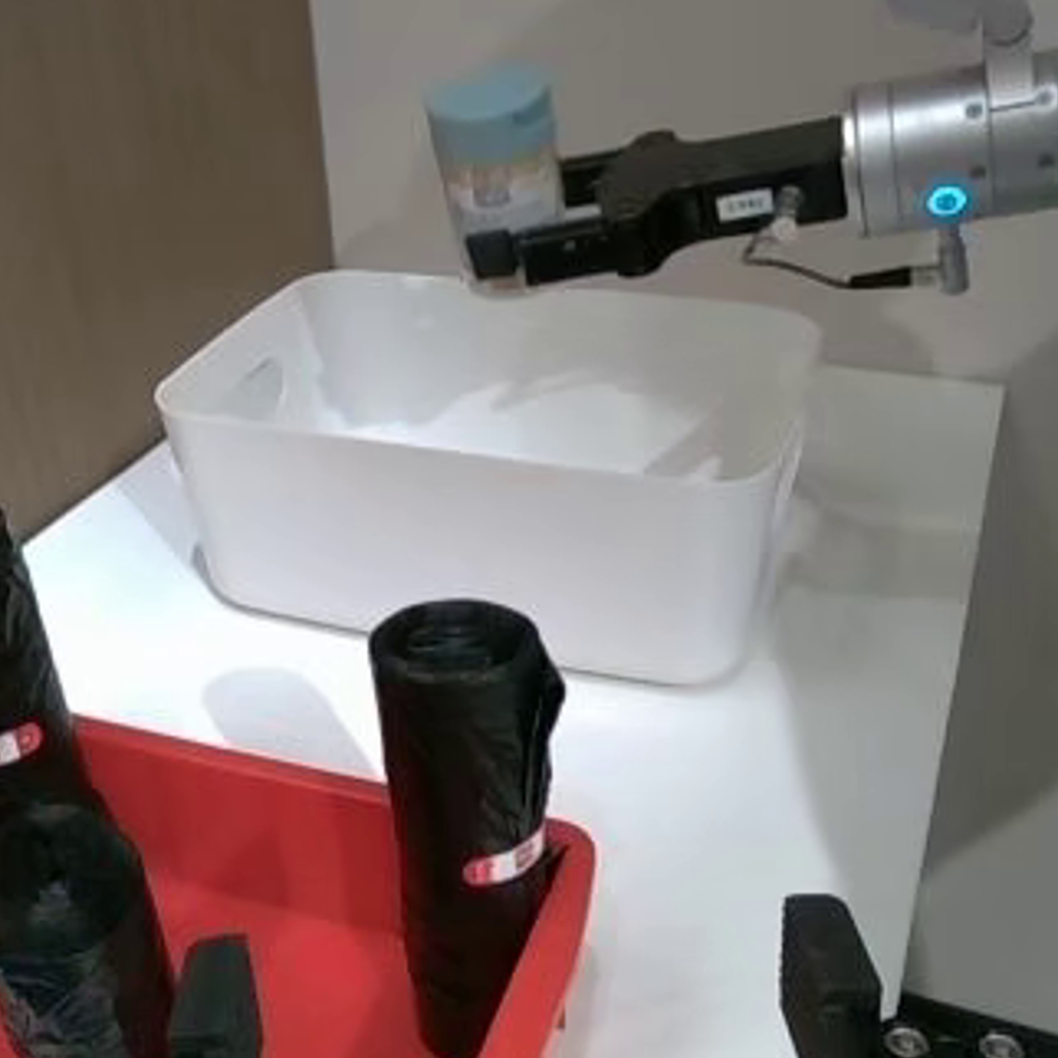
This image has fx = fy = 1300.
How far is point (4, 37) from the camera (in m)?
0.65
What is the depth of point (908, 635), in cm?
61.7
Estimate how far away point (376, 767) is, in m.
0.56
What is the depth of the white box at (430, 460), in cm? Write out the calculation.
Real size: about 28.2 cm
Edge pixels: (165, 428), (788, 505)
Size in the image = sqrt((788 - 165)^2 + (505 - 428)^2) = 628 px
Distance from the camera = focal length * real size / size in the image = 1300 * 28.2 / 628 = 58.4 cm
